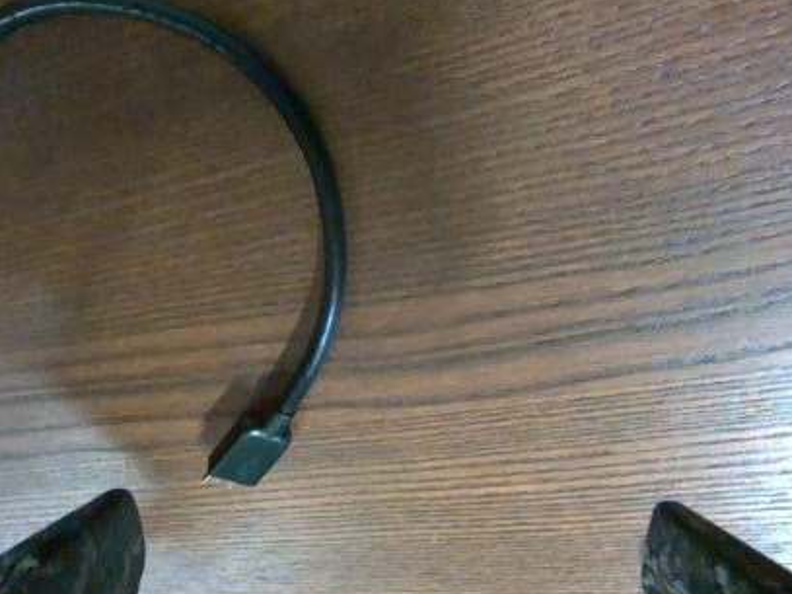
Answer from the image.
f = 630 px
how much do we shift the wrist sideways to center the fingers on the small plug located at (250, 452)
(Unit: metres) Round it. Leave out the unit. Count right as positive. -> -0.04
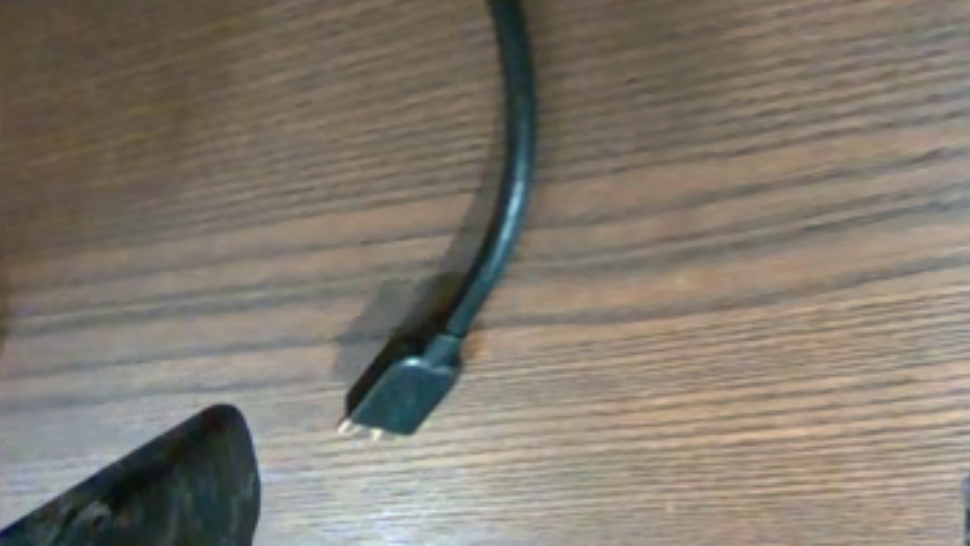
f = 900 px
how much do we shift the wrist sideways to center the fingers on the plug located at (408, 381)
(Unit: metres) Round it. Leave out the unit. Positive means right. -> -0.04
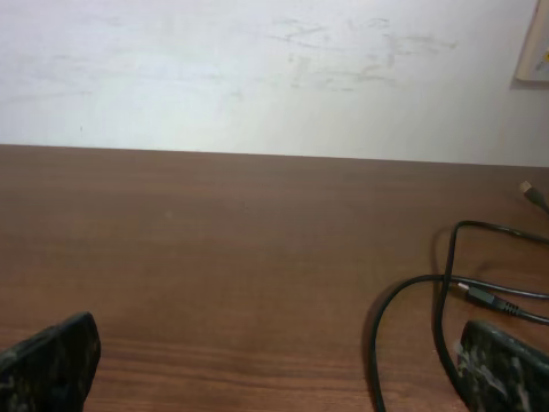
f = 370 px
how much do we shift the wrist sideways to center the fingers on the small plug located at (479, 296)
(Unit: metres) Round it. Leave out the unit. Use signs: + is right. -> +0.18
